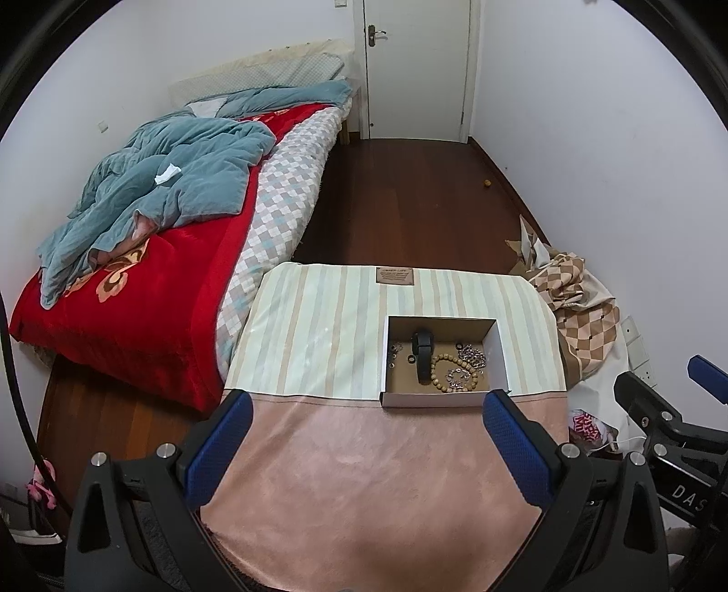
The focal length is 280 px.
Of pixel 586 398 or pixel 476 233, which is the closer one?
pixel 586 398

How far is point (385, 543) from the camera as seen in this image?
28.2 centimetres

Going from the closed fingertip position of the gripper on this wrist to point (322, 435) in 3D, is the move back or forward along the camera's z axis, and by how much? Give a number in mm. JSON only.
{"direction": "forward", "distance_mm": 248}

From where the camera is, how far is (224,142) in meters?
0.758

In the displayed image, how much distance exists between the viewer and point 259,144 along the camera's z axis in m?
0.762

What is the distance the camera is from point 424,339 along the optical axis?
16.19 inches

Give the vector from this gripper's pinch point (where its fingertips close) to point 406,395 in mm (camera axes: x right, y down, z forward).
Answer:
(53, 77, 219)

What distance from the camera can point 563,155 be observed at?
88.5cm

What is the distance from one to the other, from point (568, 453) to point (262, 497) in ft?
1.328

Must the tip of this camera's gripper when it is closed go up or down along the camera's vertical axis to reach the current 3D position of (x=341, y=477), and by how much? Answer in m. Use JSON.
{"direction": "down", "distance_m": 0.201}

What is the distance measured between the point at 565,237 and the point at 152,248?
1546 mm

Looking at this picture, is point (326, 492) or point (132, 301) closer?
point (326, 492)

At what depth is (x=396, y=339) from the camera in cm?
46.3

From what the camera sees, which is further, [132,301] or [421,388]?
[132,301]

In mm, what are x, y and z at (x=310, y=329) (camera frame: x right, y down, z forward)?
(-98, 36, 484)

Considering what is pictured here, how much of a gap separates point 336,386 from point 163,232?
2.144 ft

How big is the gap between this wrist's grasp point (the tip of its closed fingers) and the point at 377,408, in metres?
0.295

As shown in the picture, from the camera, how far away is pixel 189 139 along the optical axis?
0.751 meters

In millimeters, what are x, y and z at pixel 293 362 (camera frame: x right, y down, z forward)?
(-122, 88, 448)

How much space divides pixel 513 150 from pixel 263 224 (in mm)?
1570

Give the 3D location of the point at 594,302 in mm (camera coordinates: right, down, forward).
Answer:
(730, -24, 677)

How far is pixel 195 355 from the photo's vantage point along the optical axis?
1.482ft

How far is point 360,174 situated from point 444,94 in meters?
1.072

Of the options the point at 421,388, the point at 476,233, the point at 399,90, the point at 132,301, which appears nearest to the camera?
the point at 421,388

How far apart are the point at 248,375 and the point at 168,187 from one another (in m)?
0.634

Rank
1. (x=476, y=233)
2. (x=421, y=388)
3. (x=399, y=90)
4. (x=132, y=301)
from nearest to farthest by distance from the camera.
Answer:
1. (x=421, y=388)
2. (x=132, y=301)
3. (x=476, y=233)
4. (x=399, y=90)

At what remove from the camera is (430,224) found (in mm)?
1353
